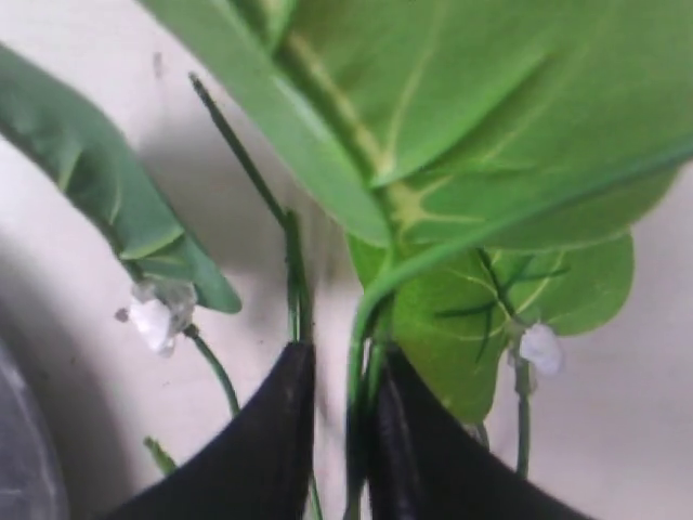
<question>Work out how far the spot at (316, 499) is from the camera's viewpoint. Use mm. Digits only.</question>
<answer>178</answer>
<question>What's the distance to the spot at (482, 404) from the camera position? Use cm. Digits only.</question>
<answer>13.3</answer>
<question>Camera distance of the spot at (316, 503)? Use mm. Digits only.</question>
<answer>179</answer>
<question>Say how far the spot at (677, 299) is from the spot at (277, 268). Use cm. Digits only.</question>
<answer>14.1</answer>
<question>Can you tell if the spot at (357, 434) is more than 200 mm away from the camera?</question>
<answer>Nope.</answer>
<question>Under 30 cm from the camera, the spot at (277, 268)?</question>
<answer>Yep.</answer>
